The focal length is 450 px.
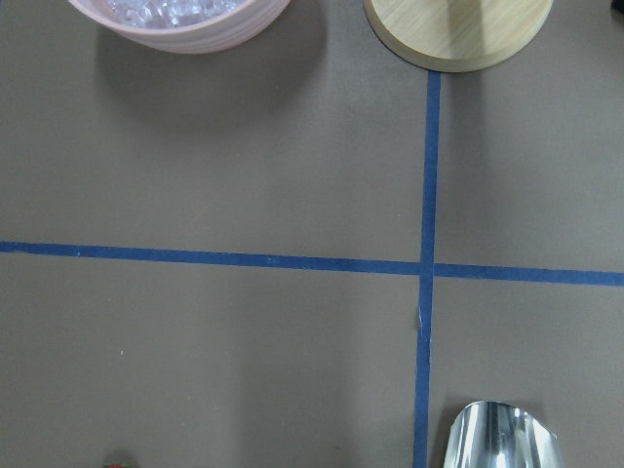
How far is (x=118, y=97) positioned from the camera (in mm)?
395

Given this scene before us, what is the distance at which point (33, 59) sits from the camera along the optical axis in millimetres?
409

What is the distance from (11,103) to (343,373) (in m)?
0.378

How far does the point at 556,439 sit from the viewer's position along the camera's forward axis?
32.3 cm

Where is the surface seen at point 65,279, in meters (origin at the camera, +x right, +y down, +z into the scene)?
(-0.211, 0.040, 0.385)

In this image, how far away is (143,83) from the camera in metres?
0.393

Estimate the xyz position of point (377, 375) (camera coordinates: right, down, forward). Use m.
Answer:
(0.050, 0.110, 0.346)

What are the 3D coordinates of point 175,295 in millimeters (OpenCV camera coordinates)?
(-113, 52, 372)

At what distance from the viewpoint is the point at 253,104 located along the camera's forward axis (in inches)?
14.92

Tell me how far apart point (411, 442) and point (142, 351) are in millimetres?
225

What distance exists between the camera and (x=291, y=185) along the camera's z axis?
36.9cm

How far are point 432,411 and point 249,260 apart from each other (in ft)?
0.600

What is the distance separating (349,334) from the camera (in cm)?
35.2

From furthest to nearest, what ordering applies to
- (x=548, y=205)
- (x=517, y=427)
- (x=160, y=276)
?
(x=160, y=276), (x=548, y=205), (x=517, y=427)

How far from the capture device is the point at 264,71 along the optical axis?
381 millimetres

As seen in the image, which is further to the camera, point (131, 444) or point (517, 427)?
point (131, 444)

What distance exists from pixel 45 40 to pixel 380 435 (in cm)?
44.8

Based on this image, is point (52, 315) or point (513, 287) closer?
point (513, 287)

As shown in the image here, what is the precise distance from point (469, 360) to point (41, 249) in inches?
14.41

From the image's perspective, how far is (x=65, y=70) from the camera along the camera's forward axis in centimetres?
40.4

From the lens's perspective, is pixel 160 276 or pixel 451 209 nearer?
pixel 451 209

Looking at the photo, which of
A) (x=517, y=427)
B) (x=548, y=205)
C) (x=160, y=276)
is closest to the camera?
(x=517, y=427)

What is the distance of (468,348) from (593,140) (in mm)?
185
